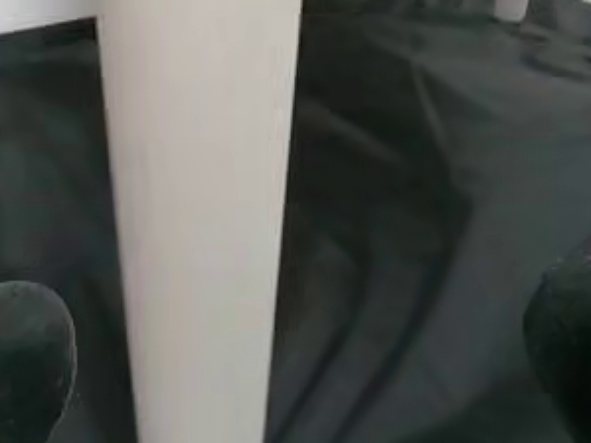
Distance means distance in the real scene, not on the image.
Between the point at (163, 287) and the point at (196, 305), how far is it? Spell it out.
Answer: six millimetres
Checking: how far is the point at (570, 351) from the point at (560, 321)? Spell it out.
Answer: four millimetres
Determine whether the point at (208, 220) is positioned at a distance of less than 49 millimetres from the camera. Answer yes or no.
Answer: no
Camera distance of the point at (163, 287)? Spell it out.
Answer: one hundred eighteen millimetres
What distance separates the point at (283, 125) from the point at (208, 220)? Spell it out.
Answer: eighteen millimetres
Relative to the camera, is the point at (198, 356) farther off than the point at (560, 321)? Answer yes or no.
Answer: yes
